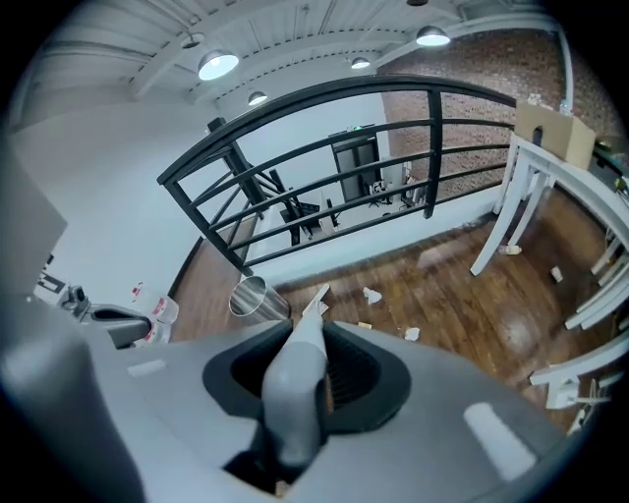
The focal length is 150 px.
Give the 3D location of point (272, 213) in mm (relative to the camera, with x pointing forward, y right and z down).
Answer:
(1800, -476, -426)

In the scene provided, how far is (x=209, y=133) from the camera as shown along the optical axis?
114.4 cm

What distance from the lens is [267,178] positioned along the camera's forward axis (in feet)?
7.875

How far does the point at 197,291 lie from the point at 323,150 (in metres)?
5.688

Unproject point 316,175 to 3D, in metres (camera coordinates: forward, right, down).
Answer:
(5.437, 0.237, -2.818)

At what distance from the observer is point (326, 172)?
5456mm

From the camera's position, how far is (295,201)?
15.934ft

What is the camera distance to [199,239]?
7.189 feet

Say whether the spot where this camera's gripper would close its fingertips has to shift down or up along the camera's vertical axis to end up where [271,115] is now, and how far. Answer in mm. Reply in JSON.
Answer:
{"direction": "up", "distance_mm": 576}

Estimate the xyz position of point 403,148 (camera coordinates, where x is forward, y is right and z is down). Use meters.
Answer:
(4.286, 3.356, -3.591)

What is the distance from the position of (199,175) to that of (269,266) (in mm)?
2734

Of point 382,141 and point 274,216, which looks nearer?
point 274,216

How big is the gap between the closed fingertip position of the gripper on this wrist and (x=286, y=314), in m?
0.848

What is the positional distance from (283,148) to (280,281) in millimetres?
5151

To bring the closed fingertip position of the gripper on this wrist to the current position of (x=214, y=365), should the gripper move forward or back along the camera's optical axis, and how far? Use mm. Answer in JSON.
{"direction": "back", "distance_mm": 58}

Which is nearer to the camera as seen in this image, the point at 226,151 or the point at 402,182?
the point at 226,151

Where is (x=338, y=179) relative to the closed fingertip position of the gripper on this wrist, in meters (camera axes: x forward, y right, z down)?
(0.587, 0.145, -0.394)

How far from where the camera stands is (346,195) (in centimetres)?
639.7

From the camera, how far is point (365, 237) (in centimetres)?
99.1

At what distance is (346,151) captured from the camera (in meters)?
5.202

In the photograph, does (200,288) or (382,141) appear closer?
(200,288)

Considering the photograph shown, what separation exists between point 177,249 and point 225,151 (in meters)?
1.553

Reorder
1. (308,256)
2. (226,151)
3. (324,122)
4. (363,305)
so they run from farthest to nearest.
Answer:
(324,122)
(226,151)
(308,256)
(363,305)

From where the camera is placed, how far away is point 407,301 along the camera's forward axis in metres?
0.709

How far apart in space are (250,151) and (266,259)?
5131 mm

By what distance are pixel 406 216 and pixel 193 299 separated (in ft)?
7.042

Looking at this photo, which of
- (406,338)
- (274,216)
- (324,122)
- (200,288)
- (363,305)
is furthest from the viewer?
(324,122)
